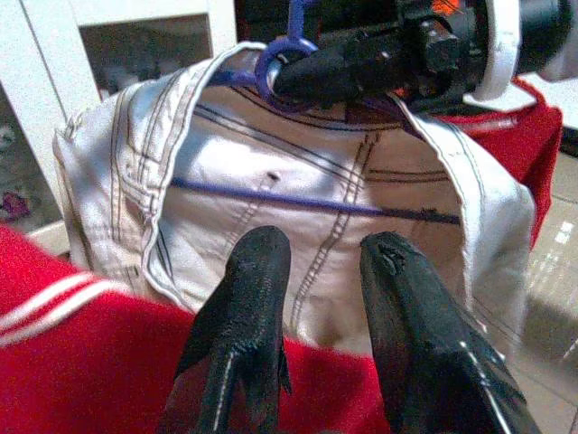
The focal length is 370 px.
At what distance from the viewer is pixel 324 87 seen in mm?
201

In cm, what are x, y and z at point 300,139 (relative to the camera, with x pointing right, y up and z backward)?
(0.5, 5.0, -24.0)

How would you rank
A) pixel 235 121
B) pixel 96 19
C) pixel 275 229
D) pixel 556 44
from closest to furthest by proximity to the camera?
pixel 275 229, pixel 556 44, pixel 235 121, pixel 96 19

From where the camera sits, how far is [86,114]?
230mm

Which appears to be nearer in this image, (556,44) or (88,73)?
(556,44)

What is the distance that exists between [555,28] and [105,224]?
266 millimetres

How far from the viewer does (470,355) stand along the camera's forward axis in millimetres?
58

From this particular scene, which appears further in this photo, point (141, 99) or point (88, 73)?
point (88, 73)

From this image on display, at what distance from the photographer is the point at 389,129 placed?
0.764 feet

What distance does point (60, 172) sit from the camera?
236mm

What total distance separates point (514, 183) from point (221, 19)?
2.225 ft

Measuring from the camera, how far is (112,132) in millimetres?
216

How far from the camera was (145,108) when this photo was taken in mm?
204

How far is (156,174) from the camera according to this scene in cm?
19.7

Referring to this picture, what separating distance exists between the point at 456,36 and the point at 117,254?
0.721 feet

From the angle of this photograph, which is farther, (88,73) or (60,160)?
(88,73)

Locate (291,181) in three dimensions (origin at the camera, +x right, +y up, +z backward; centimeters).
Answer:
(-0.1, 2.3, -24.6)

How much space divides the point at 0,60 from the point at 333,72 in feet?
1.761

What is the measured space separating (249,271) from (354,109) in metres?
0.183

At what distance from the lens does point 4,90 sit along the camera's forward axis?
52.4cm

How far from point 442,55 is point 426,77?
0.050 ft

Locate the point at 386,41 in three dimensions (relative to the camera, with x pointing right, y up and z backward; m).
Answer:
(0.048, 0.089, -0.185)

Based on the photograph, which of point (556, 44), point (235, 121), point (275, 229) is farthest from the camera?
point (235, 121)
